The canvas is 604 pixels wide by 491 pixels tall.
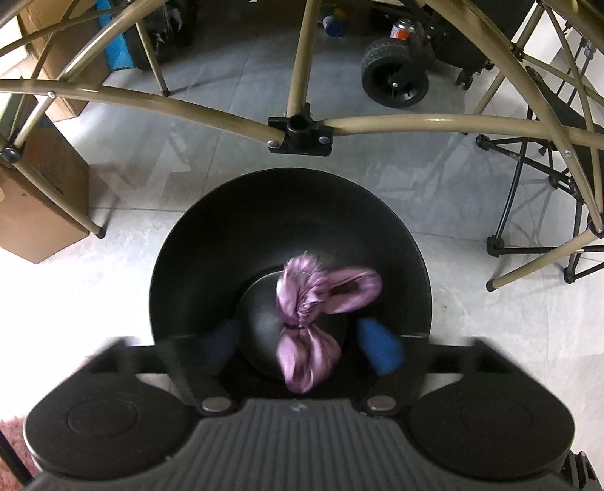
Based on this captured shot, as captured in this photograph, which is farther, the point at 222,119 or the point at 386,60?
the point at 386,60

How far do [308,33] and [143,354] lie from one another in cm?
26.7

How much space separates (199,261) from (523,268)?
50.0cm

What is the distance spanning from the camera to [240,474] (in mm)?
38

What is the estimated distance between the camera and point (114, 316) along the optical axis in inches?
17.49

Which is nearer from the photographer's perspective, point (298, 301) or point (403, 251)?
point (298, 301)

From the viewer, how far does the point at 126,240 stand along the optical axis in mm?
495

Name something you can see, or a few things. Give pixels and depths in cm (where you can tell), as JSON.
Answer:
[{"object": "black rubber cart wheel", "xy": [395, 77], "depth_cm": 53.3}, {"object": "brown cardboard box", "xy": [41, 204]}, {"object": "round black plastic trash bin", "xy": [188, 264], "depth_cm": 22.8}]

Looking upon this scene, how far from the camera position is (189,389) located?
0.214 ft

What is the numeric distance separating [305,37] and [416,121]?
12.9 centimetres

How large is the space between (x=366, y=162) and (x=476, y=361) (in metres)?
0.551

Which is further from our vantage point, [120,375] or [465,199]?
[465,199]

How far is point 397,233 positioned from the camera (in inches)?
8.87

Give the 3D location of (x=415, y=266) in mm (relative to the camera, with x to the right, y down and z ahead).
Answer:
(93, 12, 217)

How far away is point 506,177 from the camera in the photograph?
23.25 inches

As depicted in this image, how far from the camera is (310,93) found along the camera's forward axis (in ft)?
2.086

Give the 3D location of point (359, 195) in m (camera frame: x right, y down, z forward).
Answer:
(0.050, -0.048, 0.234)

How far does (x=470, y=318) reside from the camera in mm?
471
